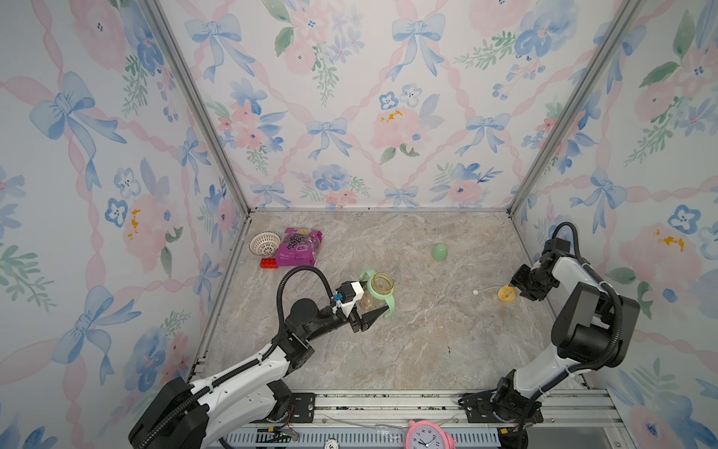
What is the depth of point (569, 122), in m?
0.924
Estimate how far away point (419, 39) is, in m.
0.789
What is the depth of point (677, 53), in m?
0.618
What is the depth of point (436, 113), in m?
0.949
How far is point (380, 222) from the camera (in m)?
1.196
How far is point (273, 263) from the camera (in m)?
1.033
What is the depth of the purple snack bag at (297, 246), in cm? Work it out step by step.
Edges: (276, 246), (318, 246)
Actual size ≈ 15.0 cm
Size in pixels = 318 - 276 = 42 px
Focal length ≈ 280 px
Distance = focal length × actual size / size in pixels = 280 × 15.0 / 42 = 100.0 cm
